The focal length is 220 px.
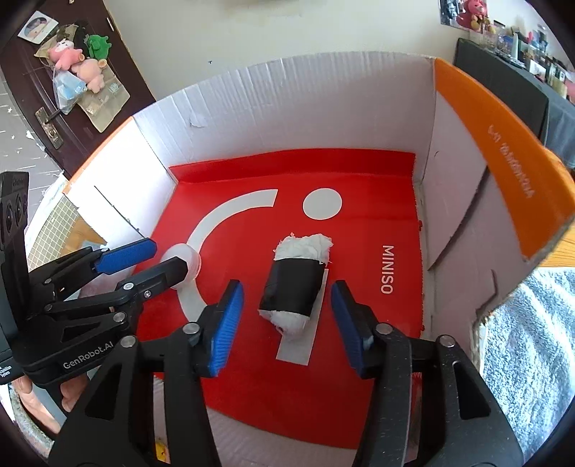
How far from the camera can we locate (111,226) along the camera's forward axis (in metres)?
0.170

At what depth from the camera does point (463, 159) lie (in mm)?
78

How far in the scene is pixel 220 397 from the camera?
0.107m

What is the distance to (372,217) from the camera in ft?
0.505

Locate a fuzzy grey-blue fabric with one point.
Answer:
[532, 341]

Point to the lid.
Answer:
(182,255)

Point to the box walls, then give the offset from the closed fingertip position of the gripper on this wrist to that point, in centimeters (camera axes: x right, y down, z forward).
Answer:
(288, 108), offset (0.0, -12.8, 2.0)

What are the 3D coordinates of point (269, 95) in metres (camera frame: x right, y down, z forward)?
(-0.012, -0.100, 0.144)

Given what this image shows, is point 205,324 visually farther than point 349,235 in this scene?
No

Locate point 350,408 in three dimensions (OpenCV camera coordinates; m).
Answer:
(0.035, 0.096, 0.087)

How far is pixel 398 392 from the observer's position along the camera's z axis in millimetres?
45

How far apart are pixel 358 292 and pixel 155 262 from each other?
0.182m

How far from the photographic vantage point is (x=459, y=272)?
0.274 ft

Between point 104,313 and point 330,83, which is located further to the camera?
point 330,83

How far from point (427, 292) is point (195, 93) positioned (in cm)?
22.7

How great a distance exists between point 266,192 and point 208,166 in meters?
0.070

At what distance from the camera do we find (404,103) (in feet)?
0.378

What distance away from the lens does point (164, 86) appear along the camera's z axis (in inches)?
43.36

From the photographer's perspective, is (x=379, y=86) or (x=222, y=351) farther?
(x=379, y=86)

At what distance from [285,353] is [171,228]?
0.166 metres
